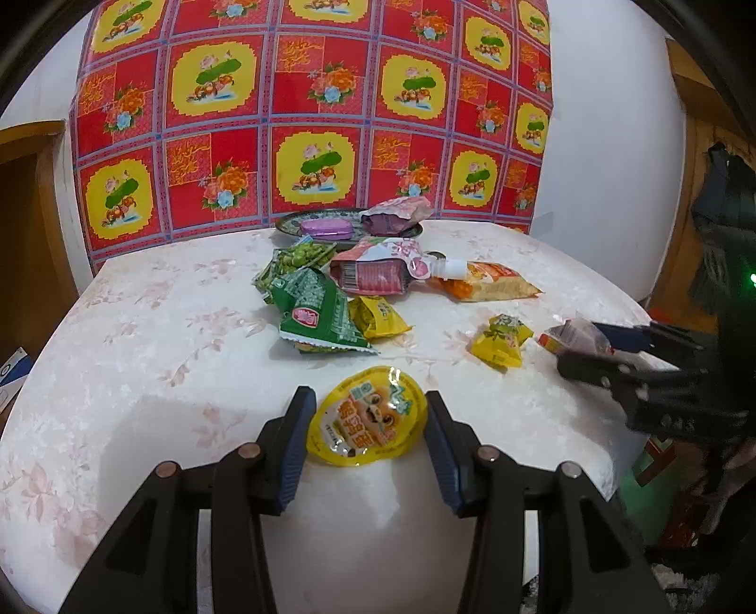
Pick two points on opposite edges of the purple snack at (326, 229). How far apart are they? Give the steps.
Real size: about 5.8 cm
Endpoints: (300, 229), (353, 229)
Apparent size = 353 - 300 = 53 px
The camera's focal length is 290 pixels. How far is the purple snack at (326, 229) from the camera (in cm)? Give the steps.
Distance from the camera = focal length * real size / apparent size = 290 * 5.8 / 53 = 31.7 cm
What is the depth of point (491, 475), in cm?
6.8
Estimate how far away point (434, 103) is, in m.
0.36
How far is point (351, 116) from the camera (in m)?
0.33
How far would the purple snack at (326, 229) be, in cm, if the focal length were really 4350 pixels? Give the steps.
Distance from the camera = focal length * real size / apparent size = 4350 * 5.8 / 53 = 476.0 cm
